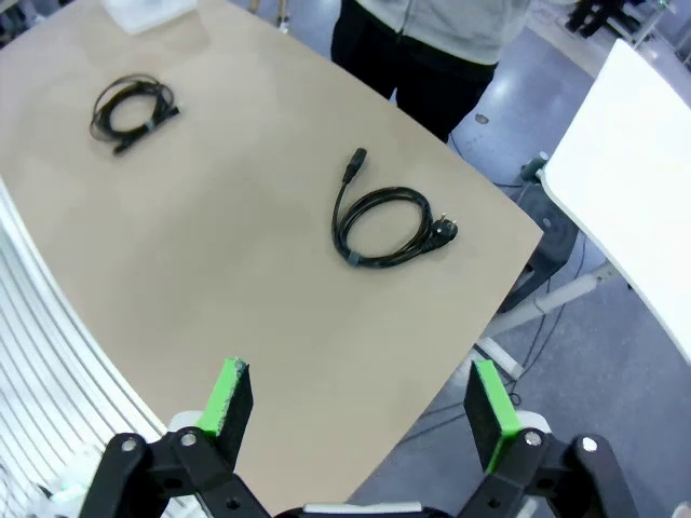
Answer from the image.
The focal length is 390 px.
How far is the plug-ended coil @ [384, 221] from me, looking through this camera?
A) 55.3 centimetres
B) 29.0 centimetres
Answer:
A
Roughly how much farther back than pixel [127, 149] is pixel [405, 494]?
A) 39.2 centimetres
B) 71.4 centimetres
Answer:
B
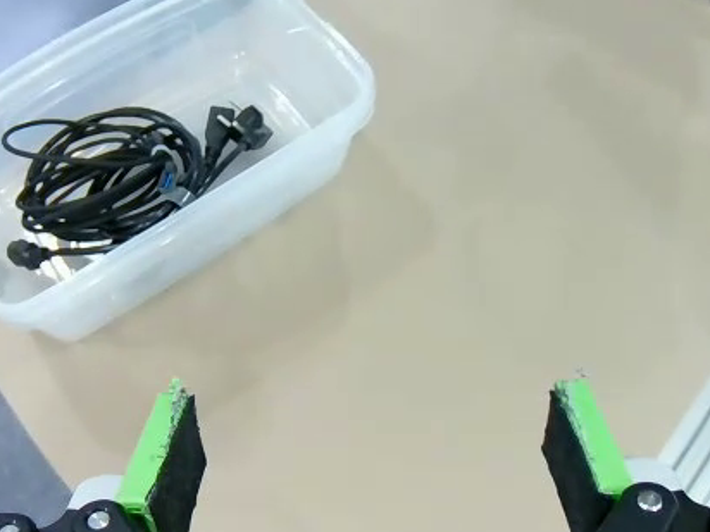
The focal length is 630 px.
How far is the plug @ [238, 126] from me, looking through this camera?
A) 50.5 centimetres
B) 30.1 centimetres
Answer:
A
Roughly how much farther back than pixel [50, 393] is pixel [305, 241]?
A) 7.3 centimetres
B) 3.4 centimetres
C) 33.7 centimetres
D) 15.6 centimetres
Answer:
A
